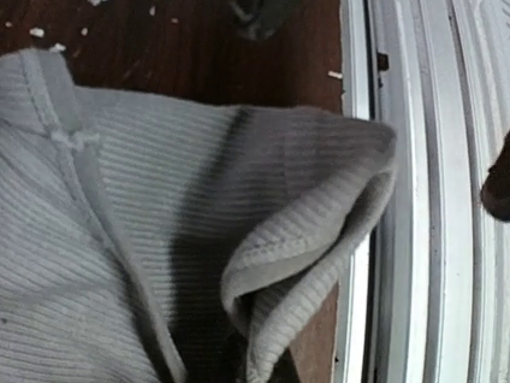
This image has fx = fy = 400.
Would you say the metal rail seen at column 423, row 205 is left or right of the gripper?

right

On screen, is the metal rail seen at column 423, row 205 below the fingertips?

nope

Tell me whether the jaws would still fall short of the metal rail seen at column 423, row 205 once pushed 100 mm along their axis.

nope

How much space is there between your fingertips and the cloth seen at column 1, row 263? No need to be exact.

64 mm

